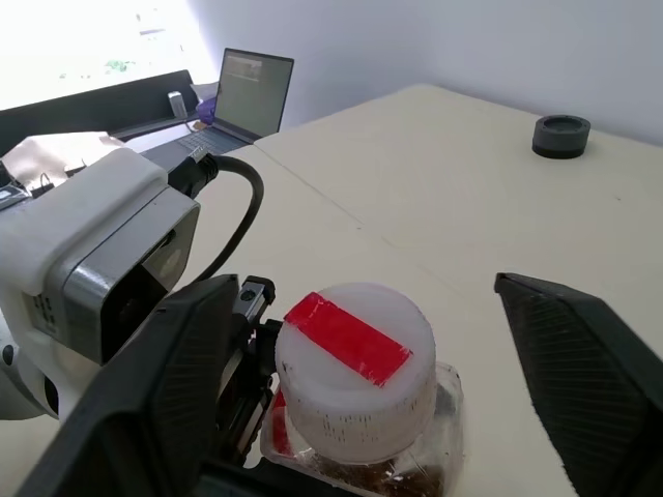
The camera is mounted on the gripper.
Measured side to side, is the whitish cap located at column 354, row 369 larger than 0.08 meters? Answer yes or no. No
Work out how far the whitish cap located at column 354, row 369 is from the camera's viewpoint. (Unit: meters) 0.096
